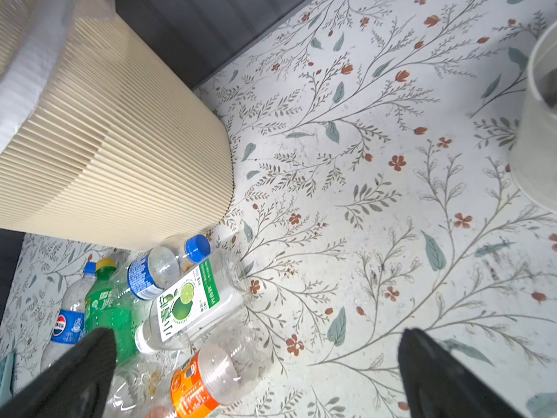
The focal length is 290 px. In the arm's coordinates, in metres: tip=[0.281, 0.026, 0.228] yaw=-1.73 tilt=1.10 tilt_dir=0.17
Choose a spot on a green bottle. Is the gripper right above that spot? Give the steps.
Green bottle: at (103, 315)
Spot straight below the gripper: (391, 353)
Error right in the picture ≈ -0.356 m
Error up in the picture ≈ 0.050 m
Picture right, in the arm's axes = (cos(yaw), sin(yaw)) = (cos(-1.73), sin(-1.73)) = (-0.159, -0.987)
Picture up, in the arm's axes = (-sin(yaw), cos(yaw)) = (0.987, -0.159)
Move = error right × picture right + error up × picture up = -0.356 × (-0.159, -0.987) + 0.050 × (0.987, -0.159) = (0.106, 0.343) m
New position = tip + move = (0.281, 0.026) + (0.106, 0.343) = (0.387, 0.369) m
Distance to move = √(0.106² + 0.343²) = 0.359 m
Lined up (within 0.02 m)? 0.359 ≥ 0.02, so no
